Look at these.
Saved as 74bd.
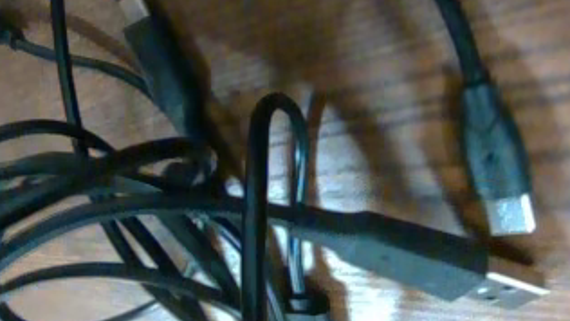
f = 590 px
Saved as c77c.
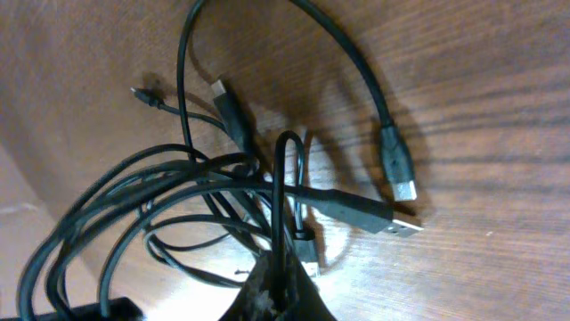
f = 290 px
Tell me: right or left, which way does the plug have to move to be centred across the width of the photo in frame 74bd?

left

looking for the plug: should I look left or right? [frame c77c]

right

